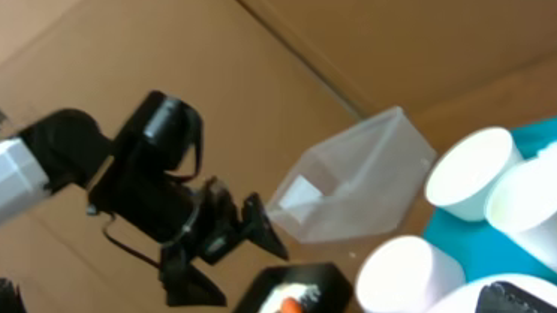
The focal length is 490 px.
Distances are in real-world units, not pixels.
Give an estimate of the distance between pixel (111, 298) and pixel (261, 87).
=> about 526 mm
Tell me the distance between the camera and pixel (39, 243).
=> about 855 mm
With pixel (427, 207) as zero, what's the depth of pixel (111, 298)?
=> about 198 mm
Which object has the greater depth, pixel (273, 172) or pixel (38, 155)?
=> pixel (273, 172)
Depth estimate for pixel (147, 8), please.
=> about 989 mm
